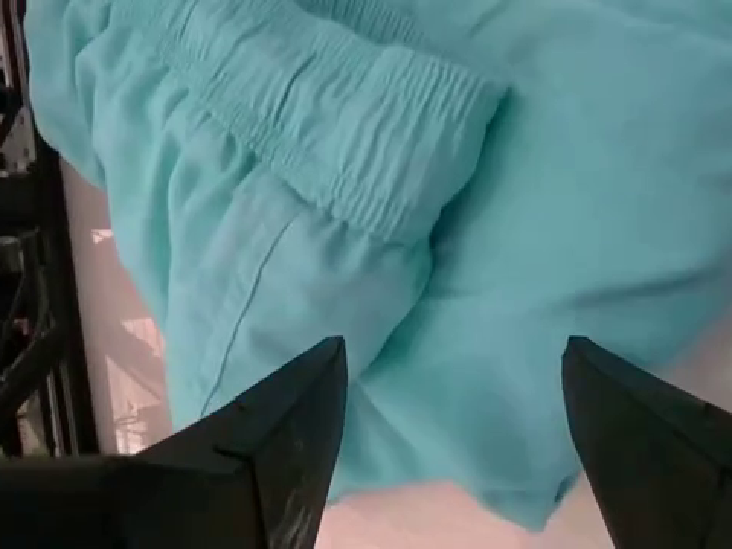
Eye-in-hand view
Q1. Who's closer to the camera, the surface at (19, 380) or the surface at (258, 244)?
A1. the surface at (258, 244)

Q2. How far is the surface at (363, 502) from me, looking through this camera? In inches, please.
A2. 9.0in

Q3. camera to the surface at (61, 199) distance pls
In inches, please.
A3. 18.4in

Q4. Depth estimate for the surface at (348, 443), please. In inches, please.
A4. 6.5in

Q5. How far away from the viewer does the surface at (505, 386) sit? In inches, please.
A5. 5.2in

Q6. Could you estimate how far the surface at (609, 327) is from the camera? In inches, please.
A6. 4.4in

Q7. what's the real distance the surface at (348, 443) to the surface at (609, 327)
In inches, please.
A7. 3.6in

